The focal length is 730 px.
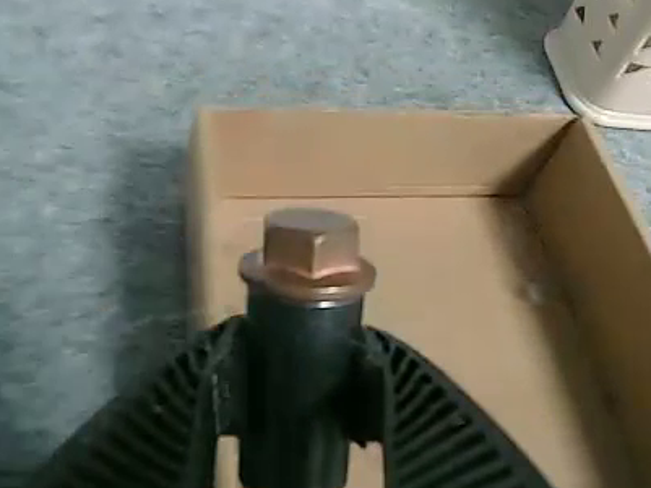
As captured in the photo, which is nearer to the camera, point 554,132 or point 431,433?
point 431,433

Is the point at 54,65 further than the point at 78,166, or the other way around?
the point at 54,65

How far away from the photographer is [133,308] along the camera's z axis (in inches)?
9.94

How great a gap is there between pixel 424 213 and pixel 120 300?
0.127m

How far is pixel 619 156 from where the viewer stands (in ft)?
1.194

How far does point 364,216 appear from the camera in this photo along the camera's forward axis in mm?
297

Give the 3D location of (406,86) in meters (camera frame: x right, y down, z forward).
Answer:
(0.040, -0.078, 0.359)

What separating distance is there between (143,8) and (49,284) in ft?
0.515

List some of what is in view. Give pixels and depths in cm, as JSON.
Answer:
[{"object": "cardboard box", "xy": [370, 154], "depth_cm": 28.0}]

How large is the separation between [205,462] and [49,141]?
223mm

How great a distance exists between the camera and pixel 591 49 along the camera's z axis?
14.62 inches

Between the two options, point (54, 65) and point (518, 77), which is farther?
point (518, 77)

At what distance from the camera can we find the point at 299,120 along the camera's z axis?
0.841 feet

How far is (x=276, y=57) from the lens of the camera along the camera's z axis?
34.8 cm

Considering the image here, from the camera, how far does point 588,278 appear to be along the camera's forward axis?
0.921 feet

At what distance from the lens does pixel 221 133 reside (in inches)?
9.91

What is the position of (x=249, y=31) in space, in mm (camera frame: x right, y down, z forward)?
(-37, -104, 353)

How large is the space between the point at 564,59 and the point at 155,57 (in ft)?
0.717
